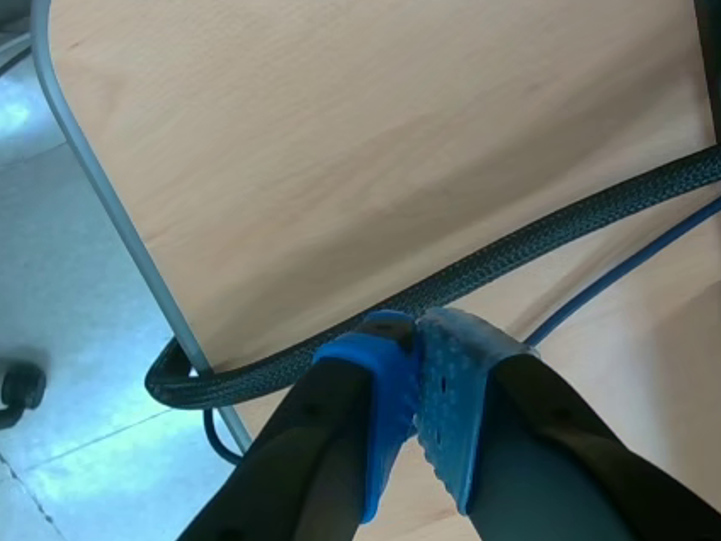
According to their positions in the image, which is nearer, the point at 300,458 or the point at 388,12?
the point at 300,458

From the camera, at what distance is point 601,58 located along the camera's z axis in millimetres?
269

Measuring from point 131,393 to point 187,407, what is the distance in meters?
0.818

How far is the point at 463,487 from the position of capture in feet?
0.358

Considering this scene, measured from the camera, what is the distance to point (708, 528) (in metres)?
0.067

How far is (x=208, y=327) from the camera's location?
0.288 meters

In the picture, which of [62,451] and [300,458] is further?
[62,451]

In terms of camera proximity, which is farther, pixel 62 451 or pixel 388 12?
pixel 62 451

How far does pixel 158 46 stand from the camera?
25.0cm

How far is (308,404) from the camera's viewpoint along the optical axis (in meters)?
0.093

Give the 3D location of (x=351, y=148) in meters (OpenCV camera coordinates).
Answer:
(-0.004, -0.048, 0.270)

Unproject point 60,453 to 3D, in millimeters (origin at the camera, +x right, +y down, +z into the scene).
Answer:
(-491, 300, 1069)

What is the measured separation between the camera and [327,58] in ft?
0.845

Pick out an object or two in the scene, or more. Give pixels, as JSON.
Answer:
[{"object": "black cable", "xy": [538, 244]}]

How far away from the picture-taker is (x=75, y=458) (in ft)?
3.530

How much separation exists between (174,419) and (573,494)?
106.9 centimetres

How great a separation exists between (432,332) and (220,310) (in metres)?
0.183

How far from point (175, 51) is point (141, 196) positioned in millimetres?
57
